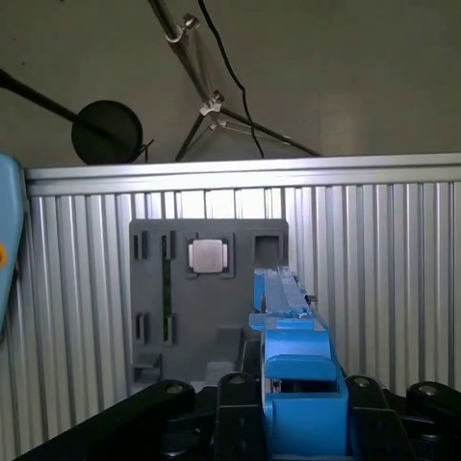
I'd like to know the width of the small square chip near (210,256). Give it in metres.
Around 0.048 m.
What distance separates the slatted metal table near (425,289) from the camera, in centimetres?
Around 50.3 cm.
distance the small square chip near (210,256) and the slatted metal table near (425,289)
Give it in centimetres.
Around 28.7 cm.
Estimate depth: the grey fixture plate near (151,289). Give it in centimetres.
Around 49.3 cm.
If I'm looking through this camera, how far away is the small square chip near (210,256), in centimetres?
Around 47.9 cm.
